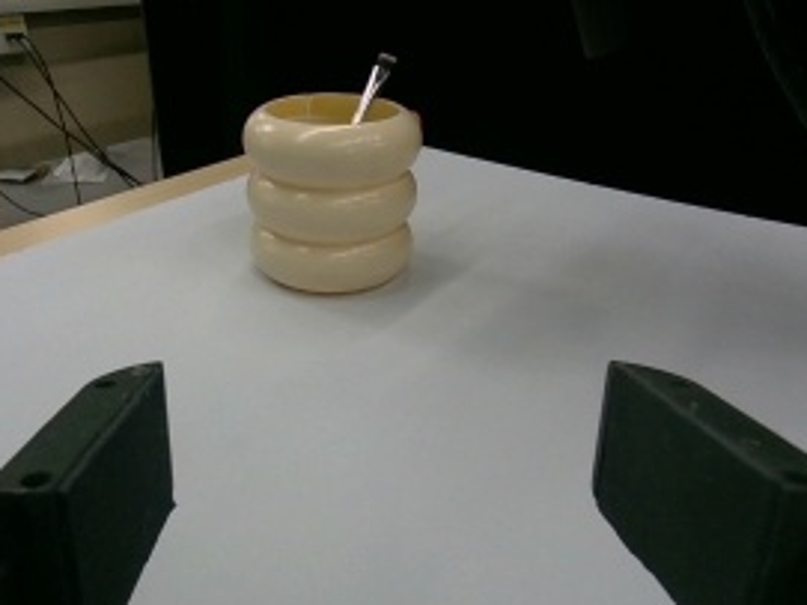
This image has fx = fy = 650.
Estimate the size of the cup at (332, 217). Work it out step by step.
Physical size ≈ 12.9 cm
Opposite edges: (332, 93), (332, 293)
Size in the image = 293 - 93 = 200 px
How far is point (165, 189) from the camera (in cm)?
60.9
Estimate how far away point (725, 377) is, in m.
0.334
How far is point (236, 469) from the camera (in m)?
0.270
